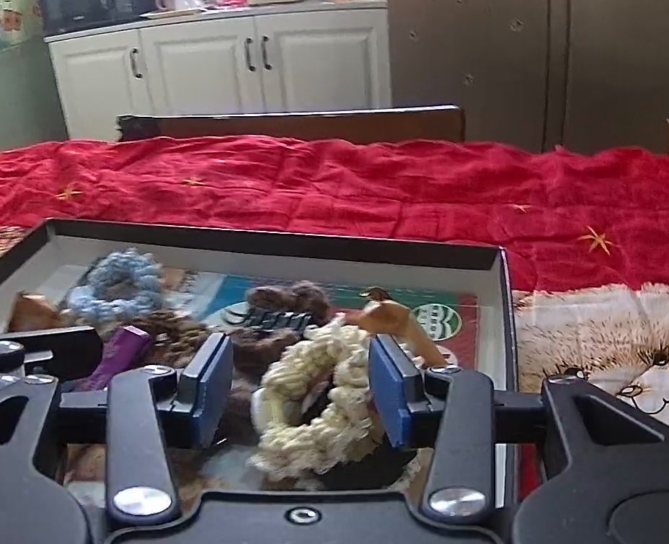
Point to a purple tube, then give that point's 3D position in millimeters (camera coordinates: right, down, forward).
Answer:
(119, 349), at (-107, 41, 252)

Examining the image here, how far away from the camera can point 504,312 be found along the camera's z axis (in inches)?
10.38

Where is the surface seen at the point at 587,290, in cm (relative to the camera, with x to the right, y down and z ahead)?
(15.9, 1.5, 31.3)

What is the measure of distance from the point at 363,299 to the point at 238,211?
0.532ft

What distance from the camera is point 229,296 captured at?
0.33 meters

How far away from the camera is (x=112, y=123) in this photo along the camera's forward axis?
75.60 inches

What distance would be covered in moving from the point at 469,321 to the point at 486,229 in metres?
0.12

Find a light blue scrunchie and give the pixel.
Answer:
(122, 277)

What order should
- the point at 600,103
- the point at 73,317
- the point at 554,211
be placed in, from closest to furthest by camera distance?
the point at 73,317 → the point at 554,211 → the point at 600,103

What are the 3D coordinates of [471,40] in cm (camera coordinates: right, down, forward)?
(33.6, -54.6, 117.6)

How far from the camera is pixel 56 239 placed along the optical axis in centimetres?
36.7

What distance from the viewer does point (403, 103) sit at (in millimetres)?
1301

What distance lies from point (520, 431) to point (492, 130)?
130.6 cm

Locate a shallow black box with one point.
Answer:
[277, 241]

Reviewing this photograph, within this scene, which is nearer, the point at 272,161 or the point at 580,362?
the point at 580,362

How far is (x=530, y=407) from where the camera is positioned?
0.09 meters

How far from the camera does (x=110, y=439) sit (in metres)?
0.07

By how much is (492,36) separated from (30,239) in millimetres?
1145

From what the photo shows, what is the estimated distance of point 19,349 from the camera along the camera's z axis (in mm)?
139

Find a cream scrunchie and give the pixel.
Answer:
(321,396)
